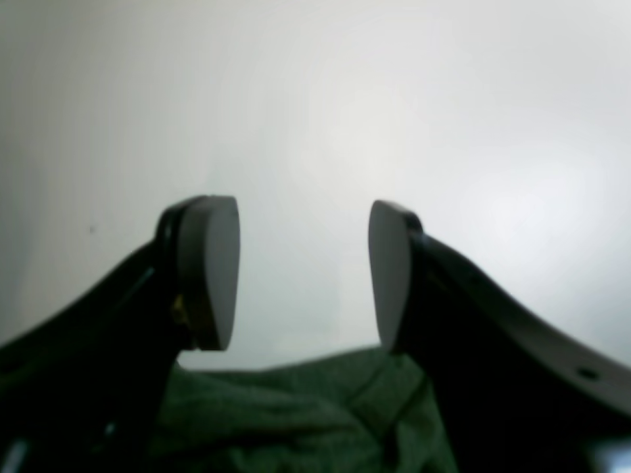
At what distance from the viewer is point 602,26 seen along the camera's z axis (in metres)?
0.35

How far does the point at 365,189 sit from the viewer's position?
0.30m

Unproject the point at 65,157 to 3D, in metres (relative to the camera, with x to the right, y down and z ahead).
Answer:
(-0.218, -0.068, 0.305)

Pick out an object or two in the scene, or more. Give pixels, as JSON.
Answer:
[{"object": "t-shirt", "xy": [300, 413]}]

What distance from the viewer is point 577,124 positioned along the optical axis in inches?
12.36

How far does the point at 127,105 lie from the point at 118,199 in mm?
96

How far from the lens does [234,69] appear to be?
1.118ft

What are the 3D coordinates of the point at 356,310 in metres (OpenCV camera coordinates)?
(0.030, 0.055, 0.271)

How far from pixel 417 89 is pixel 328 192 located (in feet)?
0.44

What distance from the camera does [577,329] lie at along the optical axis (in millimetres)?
259

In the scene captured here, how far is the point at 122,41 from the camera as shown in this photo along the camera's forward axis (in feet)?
1.14

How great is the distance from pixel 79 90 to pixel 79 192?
0.356 feet

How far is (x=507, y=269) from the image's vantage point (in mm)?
274

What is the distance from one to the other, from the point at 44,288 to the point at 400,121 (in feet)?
1.06

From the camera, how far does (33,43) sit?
0.34 m
